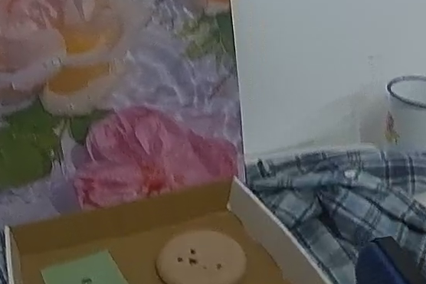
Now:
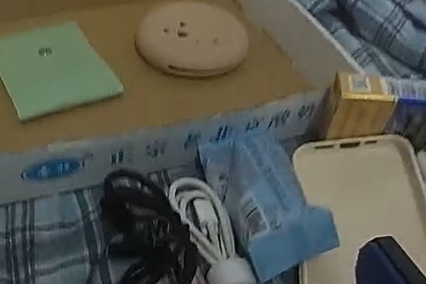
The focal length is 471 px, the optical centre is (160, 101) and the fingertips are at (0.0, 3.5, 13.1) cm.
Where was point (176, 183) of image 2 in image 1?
out of view
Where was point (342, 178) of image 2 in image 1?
out of view
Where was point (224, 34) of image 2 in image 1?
[225, 258]
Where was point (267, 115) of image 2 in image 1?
out of view
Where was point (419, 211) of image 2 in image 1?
out of view
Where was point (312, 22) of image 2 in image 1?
[296, 243]
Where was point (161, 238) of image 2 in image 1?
out of view
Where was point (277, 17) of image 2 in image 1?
[269, 236]
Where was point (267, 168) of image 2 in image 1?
out of view
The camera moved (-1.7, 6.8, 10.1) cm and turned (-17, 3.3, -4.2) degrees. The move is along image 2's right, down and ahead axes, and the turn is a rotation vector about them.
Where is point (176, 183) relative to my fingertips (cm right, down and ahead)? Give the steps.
In image 1: out of view, so can't triangulate
Depth ≈ 23.3 cm
Right of the camera = (x − centre x) × depth ÷ focal length = (176 − 160) × 23.3 ÷ 471 = 0.8 cm
Down from the camera = (y − centre y) × depth ÷ focal length = (183 − 101) × 23.3 ÷ 471 = 4.1 cm
From the fingertips = (right, down, depth) − fingertips = (0.8, 4.1, 23.3) − (0.0, 3.5, 13.1) = (0.8, 0.6, 10.2) cm
Between the fingers? no
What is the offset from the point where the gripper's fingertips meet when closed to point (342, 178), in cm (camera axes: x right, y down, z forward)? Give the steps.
In image 1: out of view, so can't triangulate
Depth ≈ 24.1 cm
Right of the camera ≈ 10.0 cm
Down from the camera ≈ 4.2 cm
From the fingertips = (right, down, depth) − fingertips = (10.0, 4.2, 24.1) − (0.0, 3.5, 13.1) = (10.0, 0.7, 11.0) cm
Between the fingers? no
